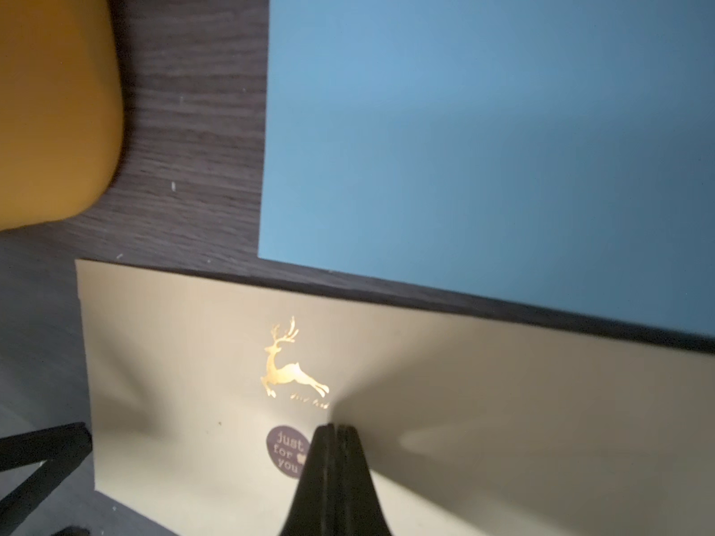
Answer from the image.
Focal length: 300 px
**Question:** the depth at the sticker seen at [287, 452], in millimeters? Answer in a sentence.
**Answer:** The distance from the camera to the sticker seen at [287, 452] is 107 mm.

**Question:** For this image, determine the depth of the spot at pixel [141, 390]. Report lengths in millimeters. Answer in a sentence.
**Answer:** Seen from the camera, the spot at pixel [141, 390] lies at a depth of 130 mm.

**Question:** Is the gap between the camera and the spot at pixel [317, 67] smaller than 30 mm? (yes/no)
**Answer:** No.

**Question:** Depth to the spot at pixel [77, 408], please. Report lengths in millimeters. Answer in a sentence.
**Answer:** Relative to the camera, the spot at pixel [77, 408] sits at a depth of 153 mm.

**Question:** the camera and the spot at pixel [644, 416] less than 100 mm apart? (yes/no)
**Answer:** Yes.

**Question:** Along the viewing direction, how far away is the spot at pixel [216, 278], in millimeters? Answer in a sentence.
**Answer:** The camera is separated from the spot at pixel [216, 278] by 104 mm.

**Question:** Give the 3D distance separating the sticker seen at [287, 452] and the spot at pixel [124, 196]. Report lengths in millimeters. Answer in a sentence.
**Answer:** In the real scene, the sticker seen at [287, 452] and the spot at pixel [124, 196] are separated by 109 mm, point to point.

